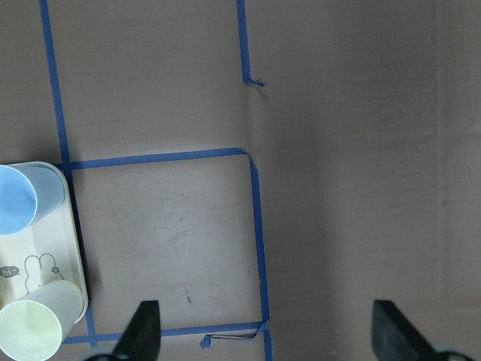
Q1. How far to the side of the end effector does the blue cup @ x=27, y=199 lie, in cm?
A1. left: 29

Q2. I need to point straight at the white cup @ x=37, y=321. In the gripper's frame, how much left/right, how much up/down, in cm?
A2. left: 28; down: 16

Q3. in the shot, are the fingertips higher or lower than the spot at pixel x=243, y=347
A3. higher

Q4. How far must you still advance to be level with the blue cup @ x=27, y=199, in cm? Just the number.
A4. 29

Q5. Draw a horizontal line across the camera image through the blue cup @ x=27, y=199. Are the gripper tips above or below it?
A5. below

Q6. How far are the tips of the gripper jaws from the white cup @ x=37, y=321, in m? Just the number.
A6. 0.42

